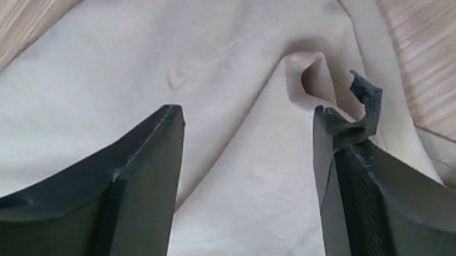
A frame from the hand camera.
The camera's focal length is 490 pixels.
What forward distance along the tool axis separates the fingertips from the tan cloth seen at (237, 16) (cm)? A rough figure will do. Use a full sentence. For the fingertips to be even with the tan cloth seen at (237, 16), the arm must advance 9 cm.
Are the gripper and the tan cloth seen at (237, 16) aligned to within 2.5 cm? no
